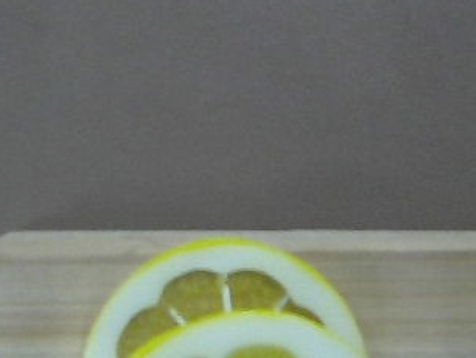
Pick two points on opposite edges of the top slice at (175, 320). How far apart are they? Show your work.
Physical size ≈ 4.9 cm
Endpoints: (87, 340), (330, 286)
Apparent size = √((330 − 87)² + (340 − 286)²) = 249 px
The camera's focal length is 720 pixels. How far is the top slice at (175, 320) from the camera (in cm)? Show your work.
Distance from the camera = focal length × physical size / apparent size = 720 × 4.9 / 249 = 14.2 cm
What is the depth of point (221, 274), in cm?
14.0
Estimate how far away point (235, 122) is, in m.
0.165
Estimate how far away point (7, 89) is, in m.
0.167
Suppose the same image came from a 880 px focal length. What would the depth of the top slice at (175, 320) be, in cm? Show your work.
Distance from the camera = focal length × physical size / apparent size = 880 × 4.9 / 249 = 17.3 cm
